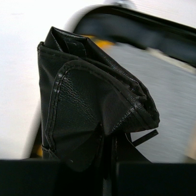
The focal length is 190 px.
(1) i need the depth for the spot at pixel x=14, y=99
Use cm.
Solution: 42.9 cm
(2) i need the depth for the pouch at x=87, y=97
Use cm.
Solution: 12.9 cm
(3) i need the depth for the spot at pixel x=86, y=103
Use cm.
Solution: 13.0 cm
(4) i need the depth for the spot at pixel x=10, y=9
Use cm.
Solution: 43.8 cm
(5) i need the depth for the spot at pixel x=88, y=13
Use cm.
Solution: 32.6 cm
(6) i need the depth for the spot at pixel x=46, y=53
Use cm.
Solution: 14.2 cm
